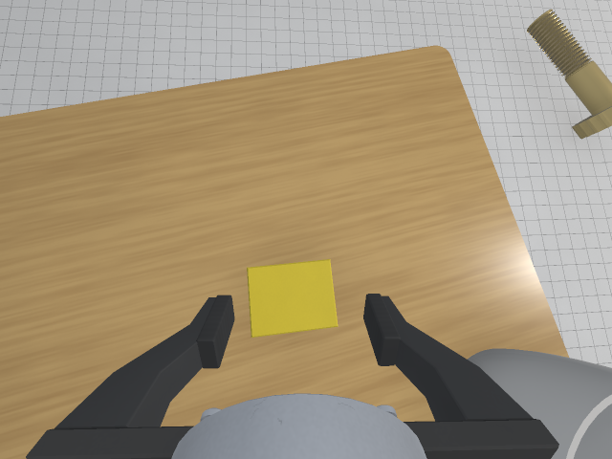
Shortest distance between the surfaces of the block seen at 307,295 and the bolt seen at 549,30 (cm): 20 centimetres
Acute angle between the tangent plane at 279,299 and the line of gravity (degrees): 90°
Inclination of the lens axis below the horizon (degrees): 79°
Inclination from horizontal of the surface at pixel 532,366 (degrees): 86°
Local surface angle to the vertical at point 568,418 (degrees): 0°
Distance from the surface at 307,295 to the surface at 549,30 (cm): 25 centimetres
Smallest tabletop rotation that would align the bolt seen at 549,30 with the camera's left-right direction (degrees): 60°
